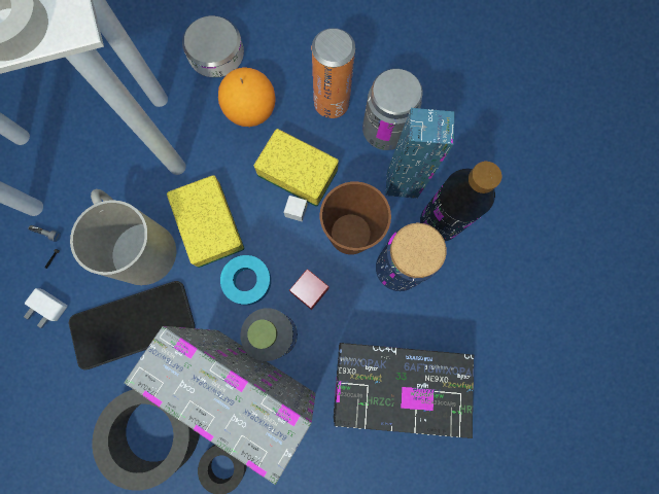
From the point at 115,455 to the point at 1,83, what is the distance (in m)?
0.562

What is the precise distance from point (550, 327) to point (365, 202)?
11.96 inches

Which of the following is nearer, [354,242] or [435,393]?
[435,393]

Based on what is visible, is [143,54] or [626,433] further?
[143,54]

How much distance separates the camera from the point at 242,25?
68.3 centimetres

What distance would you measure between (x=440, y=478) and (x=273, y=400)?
0.306 meters

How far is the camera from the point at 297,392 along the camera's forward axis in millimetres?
481

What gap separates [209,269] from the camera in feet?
1.983

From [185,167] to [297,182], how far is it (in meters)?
0.171

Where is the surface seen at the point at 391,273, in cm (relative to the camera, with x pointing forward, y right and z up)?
(50.8, 7.2, -3.0)

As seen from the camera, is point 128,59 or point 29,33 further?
point 128,59

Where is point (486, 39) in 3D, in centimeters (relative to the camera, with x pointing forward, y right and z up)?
(68.3, 24.4, 32.3)

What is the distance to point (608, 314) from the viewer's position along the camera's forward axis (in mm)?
599

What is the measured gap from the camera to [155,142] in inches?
20.99

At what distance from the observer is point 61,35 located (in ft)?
1.174

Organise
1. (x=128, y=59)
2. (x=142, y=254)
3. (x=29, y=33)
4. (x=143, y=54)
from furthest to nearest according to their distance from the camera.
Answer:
(x=143, y=54) > (x=128, y=59) > (x=142, y=254) > (x=29, y=33)

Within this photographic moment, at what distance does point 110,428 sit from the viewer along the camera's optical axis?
51.7 centimetres

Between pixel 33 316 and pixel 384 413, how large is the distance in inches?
18.79

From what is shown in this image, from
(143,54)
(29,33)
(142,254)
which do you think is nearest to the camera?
(29,33)

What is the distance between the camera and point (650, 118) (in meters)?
0.659

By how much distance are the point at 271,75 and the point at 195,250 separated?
0.961ft

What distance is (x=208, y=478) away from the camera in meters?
0.533

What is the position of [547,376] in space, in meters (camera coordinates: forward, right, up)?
(0.581, 0.288, -0.171)
